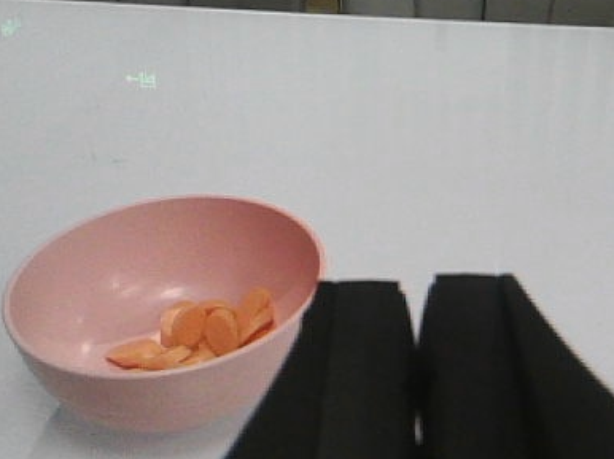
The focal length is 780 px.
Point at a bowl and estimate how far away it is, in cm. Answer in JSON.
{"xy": [96, 288], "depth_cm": 38.7}
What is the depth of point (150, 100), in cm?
67.0
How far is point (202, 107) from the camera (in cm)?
65.9
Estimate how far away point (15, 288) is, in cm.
34.7
